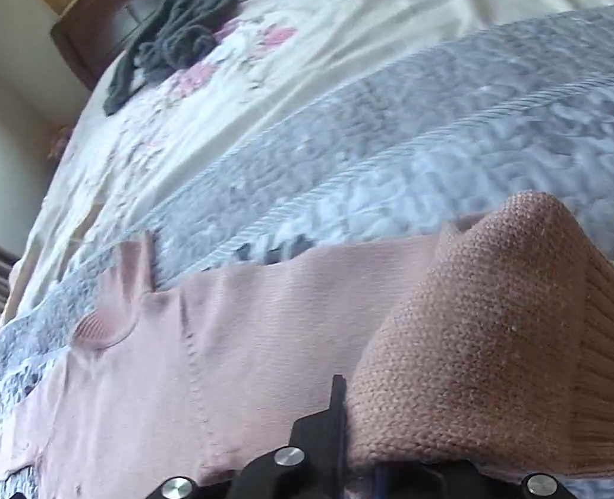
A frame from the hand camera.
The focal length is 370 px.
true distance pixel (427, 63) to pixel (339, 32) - 22 cm
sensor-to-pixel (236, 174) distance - 40 cm
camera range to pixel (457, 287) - 10 cm
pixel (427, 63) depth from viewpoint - 32 cm
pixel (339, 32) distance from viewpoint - 47 cm
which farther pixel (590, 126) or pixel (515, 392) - Pixel (590, 126)
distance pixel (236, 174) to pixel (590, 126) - 35 cm
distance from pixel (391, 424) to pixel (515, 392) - 4 cm
